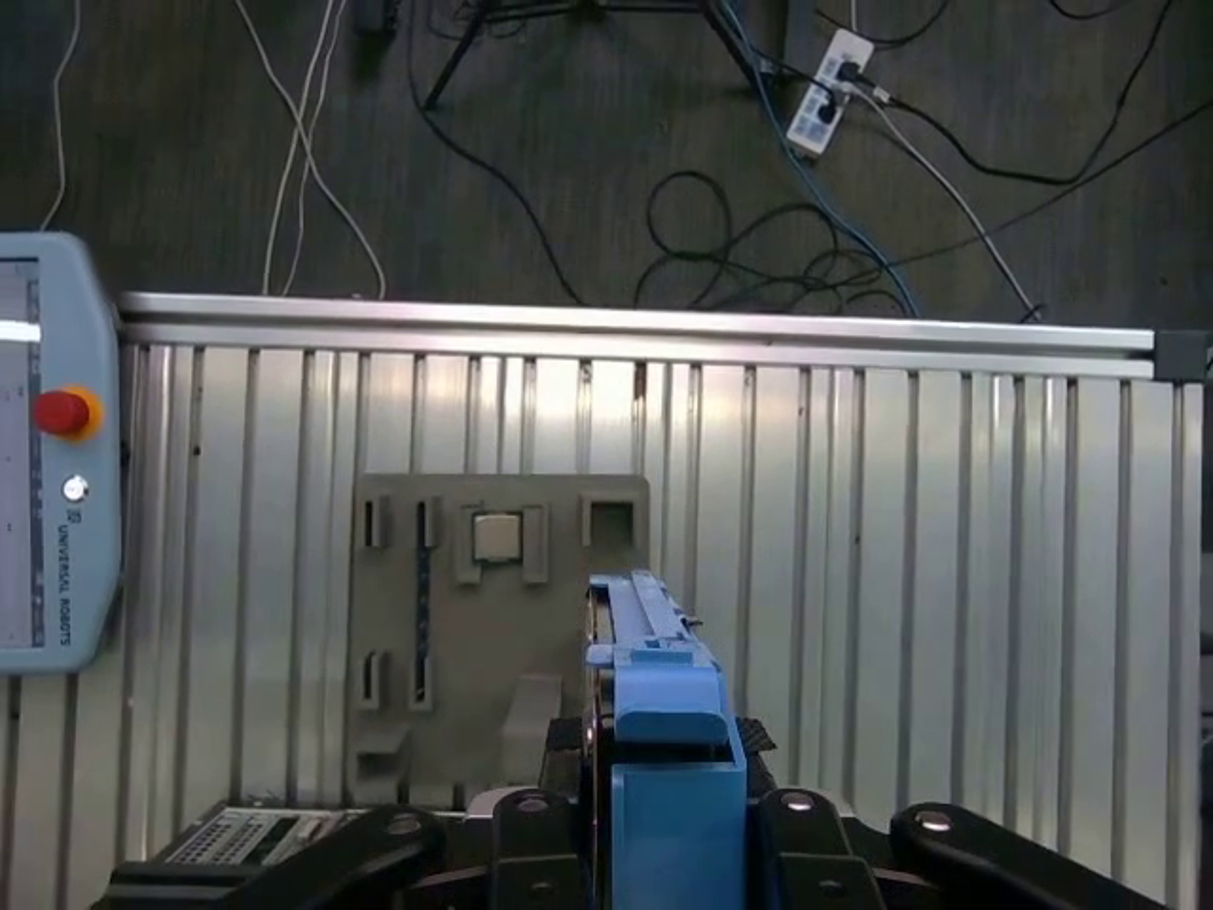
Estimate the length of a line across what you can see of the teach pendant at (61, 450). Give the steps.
True span ≈ 29.3 cm
Opposite edges: (61, 234), (61, 672)
Apparent span = 672 − 234 = 438 px
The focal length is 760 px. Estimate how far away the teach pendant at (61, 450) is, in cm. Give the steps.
Distance = focal length × true span / apparent span = 760 × 29.3 / 438 = 50.8 cm
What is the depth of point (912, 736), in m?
0.541
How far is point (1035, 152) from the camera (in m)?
1.418
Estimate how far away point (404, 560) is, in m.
0.529
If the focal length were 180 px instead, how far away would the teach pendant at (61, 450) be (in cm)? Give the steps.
Distance = focal length × true span / apparent span = 180 × 29.3 / 438 = 12.0 cm
